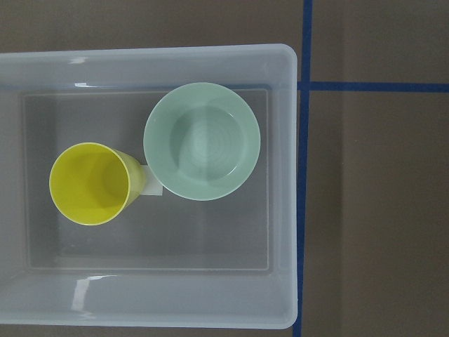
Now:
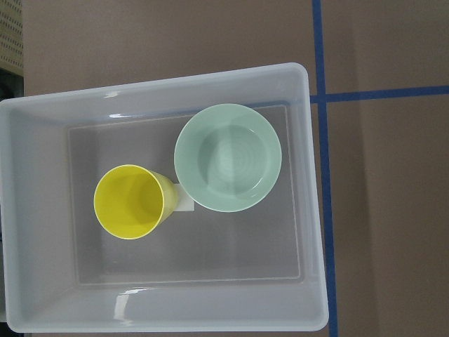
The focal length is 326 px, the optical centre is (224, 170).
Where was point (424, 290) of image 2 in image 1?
[388, 286]
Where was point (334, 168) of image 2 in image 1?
[312, 160]
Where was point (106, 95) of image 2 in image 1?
[70, 61]
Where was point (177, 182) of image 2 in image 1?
[145, 164]
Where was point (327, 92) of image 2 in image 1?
[311, 79]
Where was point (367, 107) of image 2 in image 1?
[350, 98]
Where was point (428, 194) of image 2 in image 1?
[401, 193]
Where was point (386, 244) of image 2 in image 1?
[356, 240]
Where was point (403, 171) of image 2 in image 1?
[380, 168]
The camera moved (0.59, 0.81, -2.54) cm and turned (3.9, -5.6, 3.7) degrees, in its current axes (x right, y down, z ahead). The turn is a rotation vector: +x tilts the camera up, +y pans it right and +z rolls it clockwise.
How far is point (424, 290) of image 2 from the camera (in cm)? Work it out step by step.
In image 1: (388, 286)
Lens distortion: small
Corrected for the turn = (388, 286) rotated by (-3.9, 5.6, -3.7) degrees = (444, 306)
Shift in x = 444 - 424 = 20 px
Pixels from centre = 444 - 224 = 220 px
Depth = (focal length * move right - pixels from centre * move ahead) / shift = (326 * 0.59 - 220 * (-2.54)) / 20 = (192.34 - (-558.8)) / 20 = 751.14 / 20 = 37.6 cm
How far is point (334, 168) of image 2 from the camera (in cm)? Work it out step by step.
In image 1: (312, 160)
Lens distortion: small
Corrected for the turn = (312, 160) rotated by (-3.9, 5.6, -3.7) degrees = (347, 175)
Shift in x = 347 - 334 = 13 px
Pixels from centre = 347 - 224 = 123 px
Depth = (focal length * move right - pixels from centre * move ahead) / shift = (326 * 0.59 - 123 * (-2.54)) / 13 = (192.34 - (-312.42)) / 13 = 504.76 / 13 = 38.8 cm
